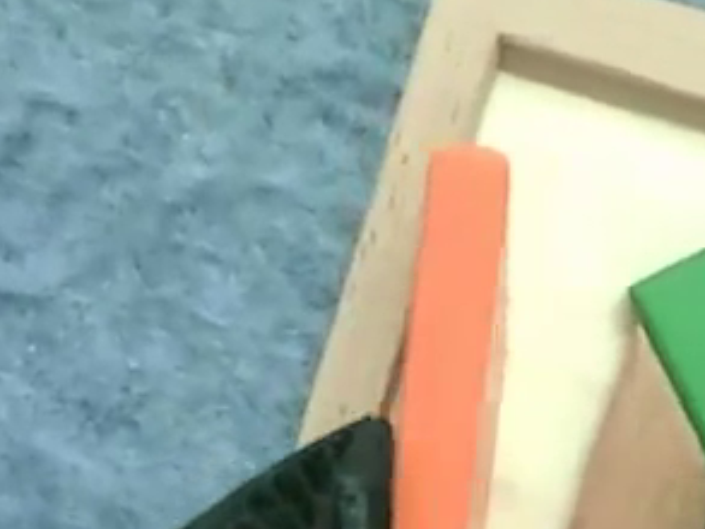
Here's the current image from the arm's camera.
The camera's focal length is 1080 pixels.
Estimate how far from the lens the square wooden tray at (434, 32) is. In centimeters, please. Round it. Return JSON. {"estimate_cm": 13}
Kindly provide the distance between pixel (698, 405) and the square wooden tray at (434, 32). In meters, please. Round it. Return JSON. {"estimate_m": 0.06}
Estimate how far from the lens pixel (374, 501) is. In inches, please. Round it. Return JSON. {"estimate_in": 5}
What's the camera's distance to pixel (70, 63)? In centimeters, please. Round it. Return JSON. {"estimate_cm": 16}
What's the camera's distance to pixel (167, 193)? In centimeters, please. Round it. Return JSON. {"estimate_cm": 15}
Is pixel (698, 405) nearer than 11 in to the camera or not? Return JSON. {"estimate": true}
